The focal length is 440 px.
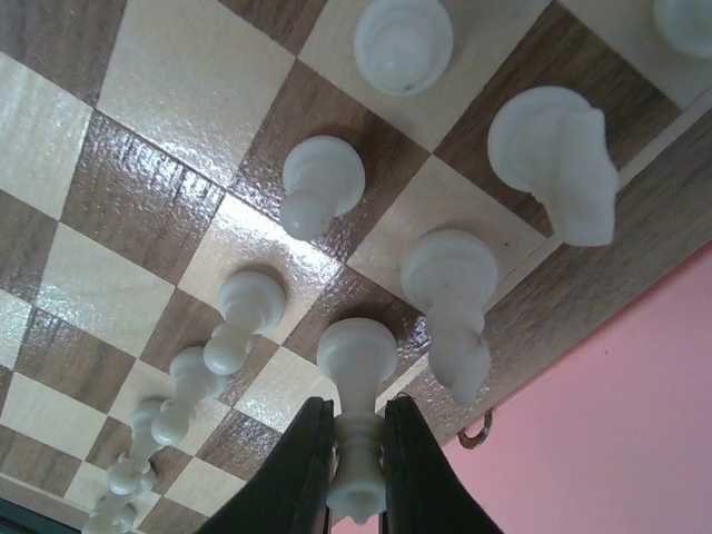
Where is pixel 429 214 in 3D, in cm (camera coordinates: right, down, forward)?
(1.5, -1.1, 8.9)

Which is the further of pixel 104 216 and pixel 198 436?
pixel 198 436

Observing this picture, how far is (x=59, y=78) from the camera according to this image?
0.08 m

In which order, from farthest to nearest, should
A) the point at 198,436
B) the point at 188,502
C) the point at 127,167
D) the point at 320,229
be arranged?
the point at 188,502
the point at 198,436
the point at 127,167
the point at 320,229

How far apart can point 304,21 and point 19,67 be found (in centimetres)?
5.7

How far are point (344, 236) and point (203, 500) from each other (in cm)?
12.1

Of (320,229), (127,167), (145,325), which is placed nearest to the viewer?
(320,229)

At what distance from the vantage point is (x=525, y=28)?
7.0 centimetres

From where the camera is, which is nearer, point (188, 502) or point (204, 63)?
point (204, 63)

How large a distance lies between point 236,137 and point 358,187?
2.6cm

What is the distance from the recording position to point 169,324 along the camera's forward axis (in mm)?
113

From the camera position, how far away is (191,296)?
10.7 cm

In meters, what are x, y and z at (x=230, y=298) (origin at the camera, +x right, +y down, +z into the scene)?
(-0.028, 0.007, 0.098)

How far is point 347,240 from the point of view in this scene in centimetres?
9.4

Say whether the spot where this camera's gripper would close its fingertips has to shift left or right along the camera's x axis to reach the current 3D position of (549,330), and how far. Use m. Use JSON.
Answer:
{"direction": "right", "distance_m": 0.043}

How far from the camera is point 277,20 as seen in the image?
0.07 meters

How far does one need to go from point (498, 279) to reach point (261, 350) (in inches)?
2.43

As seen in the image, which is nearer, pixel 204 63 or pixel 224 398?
pixel 204 63

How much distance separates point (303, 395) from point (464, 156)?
3.03 inches

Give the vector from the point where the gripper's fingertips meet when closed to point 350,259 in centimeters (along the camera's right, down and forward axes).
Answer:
(-0.2, -3.5, 0.1)

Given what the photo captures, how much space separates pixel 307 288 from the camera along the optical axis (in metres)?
0.10

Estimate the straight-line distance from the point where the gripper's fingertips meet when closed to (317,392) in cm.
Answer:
2.7

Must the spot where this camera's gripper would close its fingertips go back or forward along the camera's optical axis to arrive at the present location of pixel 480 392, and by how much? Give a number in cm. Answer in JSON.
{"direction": "forward", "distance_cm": 1.7}

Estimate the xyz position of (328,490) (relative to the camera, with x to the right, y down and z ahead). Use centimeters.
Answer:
(-0.5, 4.2, 8.1)

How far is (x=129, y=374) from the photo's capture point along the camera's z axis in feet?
0.41

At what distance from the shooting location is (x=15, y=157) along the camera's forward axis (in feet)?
0.30

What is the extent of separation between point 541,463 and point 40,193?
0.17 meters
